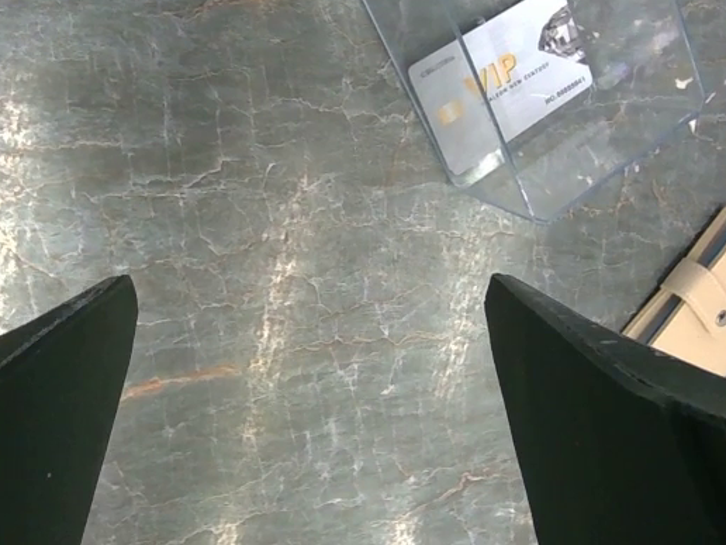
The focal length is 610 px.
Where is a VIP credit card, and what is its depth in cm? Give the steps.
Location: (525, 48)
Opposite edges: (477, 29), (533, 125)
Size in the image = √((533 − 477)² + (125 − 29)²) = 111 px
Physical size ≈ 5.5 cm
Depth = focal length × physical size / size in the image = 610 × 5.5 / 111 = 30.2 cm
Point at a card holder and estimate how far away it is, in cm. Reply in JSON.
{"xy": [723, 290], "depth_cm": 34.1}
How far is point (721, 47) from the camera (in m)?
0.329
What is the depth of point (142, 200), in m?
0.251
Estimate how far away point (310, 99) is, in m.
0.263
